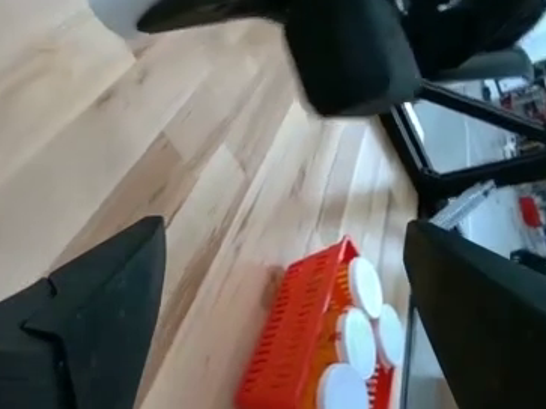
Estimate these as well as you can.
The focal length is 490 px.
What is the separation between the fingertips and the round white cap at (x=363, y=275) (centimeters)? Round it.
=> approximately 26cm
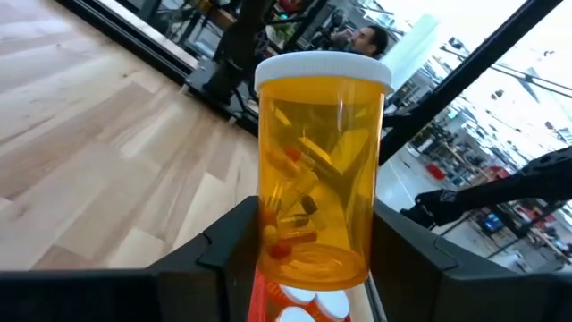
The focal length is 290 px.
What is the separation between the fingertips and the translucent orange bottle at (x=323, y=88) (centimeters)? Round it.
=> approximately 5cm
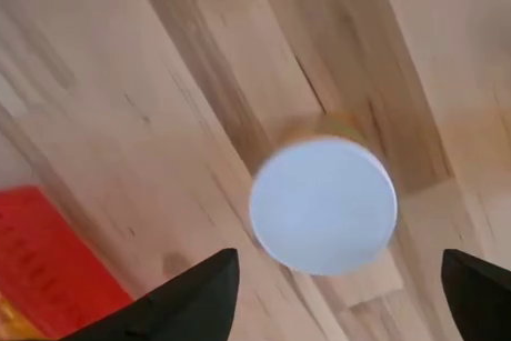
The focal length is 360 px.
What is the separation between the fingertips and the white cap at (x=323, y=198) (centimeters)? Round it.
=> approximately 2cm
